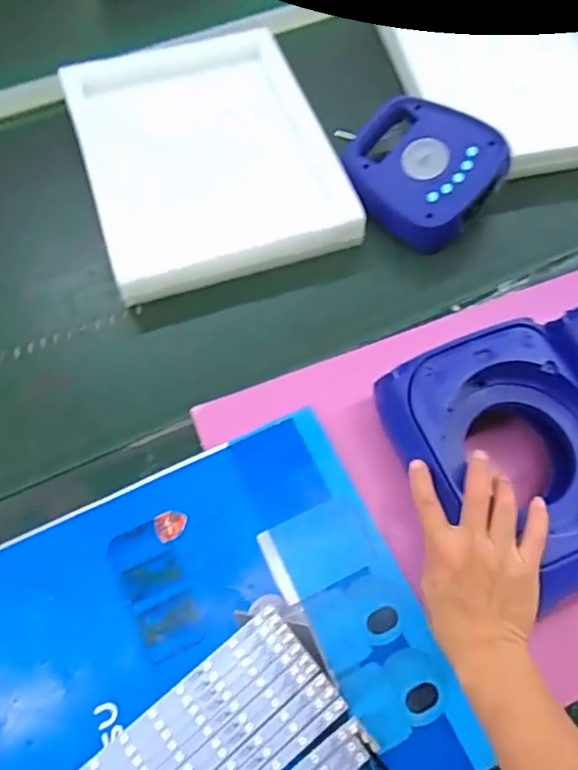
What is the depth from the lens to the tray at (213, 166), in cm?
69.4
